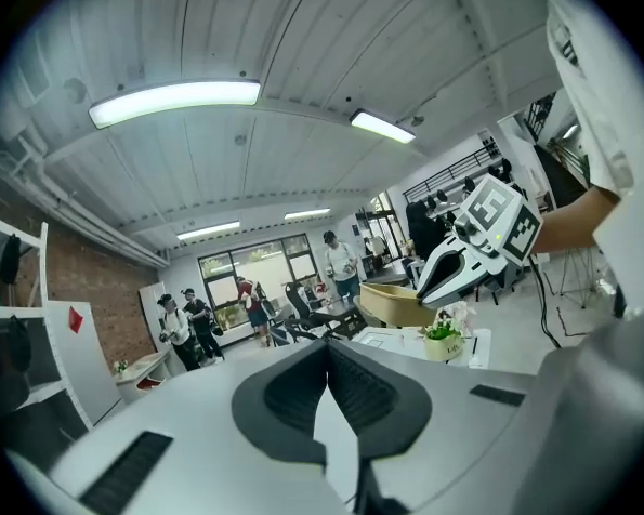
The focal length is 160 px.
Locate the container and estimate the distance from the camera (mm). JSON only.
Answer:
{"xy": [392, 303], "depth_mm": 247}

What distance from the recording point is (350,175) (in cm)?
329.3

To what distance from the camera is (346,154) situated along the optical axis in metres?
2.486

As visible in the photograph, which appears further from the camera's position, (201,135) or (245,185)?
(245,185)

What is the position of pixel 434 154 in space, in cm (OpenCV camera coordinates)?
(242.3, -224.1, 275.6)

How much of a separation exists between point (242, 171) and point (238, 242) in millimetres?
2824

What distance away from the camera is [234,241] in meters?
4.419

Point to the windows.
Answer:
[223, 290]

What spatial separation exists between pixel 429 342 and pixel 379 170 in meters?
3.835

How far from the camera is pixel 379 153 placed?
2.653 m

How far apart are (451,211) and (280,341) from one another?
329.1cm

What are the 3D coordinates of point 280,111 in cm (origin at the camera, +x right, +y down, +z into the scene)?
(-37.8, -132.6, 117.3)

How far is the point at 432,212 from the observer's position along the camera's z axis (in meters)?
2.821

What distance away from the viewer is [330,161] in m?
2.594

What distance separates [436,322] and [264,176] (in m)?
2.849

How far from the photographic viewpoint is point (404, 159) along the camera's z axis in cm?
306.2

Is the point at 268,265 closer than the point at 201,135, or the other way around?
the point at 201,135

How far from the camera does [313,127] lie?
1.736 metres

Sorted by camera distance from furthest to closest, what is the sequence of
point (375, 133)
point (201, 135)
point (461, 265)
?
point (375, 133)
point (201, 135)
point (461, 265)
